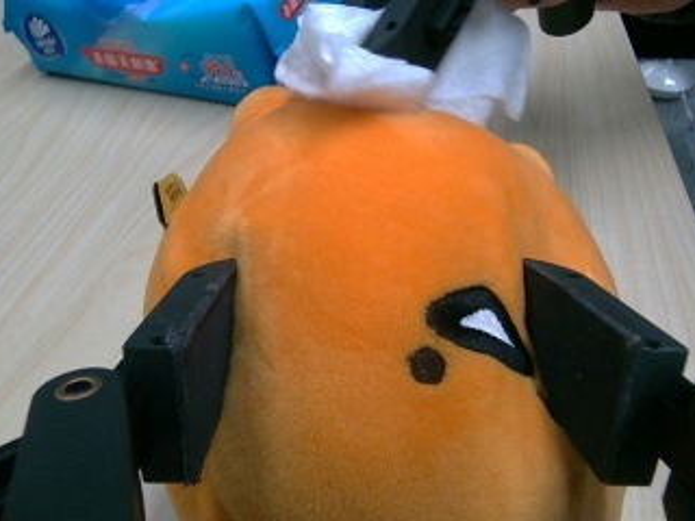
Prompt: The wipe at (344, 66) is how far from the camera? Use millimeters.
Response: 110 mm

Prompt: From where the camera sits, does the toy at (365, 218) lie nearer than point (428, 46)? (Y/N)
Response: Y

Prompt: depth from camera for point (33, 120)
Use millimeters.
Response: 291 mm

